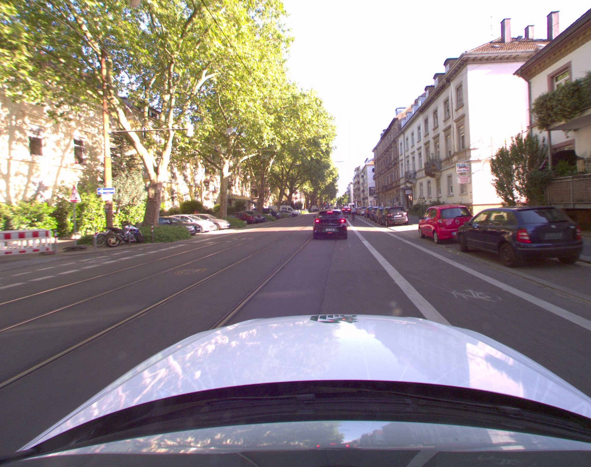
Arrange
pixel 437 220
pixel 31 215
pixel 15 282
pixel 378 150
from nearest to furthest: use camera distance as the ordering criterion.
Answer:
pixel 15 282 < pixel 437 220 < pixel 31 215 < pixel 378 150

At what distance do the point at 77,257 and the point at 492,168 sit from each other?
19.2m

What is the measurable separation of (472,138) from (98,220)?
28608 millimetres

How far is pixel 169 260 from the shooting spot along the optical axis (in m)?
9.77

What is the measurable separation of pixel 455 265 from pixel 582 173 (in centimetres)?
871

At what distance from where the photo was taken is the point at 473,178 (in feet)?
64.2

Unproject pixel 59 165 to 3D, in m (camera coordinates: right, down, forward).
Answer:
(-18.28, -5.38, 24.48)

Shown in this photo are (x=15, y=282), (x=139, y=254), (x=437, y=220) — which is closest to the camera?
(x=15, y=282)

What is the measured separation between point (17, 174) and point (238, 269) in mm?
22856

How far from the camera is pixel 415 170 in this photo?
3443cm

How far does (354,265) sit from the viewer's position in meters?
7.45

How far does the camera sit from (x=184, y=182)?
43.0 metres

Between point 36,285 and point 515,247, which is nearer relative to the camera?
point 515,247

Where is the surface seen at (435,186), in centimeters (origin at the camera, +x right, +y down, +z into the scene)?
(1463, -477, 2791)

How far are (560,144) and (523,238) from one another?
31.0 feet

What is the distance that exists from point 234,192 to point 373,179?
34129mm

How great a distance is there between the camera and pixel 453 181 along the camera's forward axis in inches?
918

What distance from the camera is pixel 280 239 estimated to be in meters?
14.5

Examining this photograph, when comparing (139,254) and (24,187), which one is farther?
(24,187)

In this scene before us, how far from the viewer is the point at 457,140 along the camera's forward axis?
847 inches

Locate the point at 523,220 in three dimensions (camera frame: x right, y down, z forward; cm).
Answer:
(630, -33, 718)

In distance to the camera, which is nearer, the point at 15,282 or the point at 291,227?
the point at 15,282

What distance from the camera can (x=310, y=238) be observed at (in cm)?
1430
